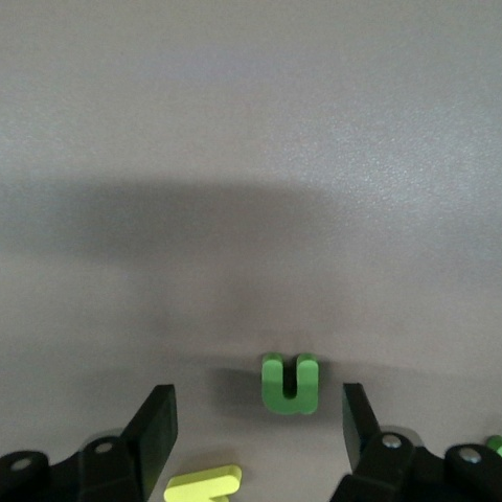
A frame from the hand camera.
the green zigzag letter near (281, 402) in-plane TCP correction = Right by 0.9 centimeters, down by 0.2 centimeters.
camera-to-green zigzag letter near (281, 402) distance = 16.6 centimeters.
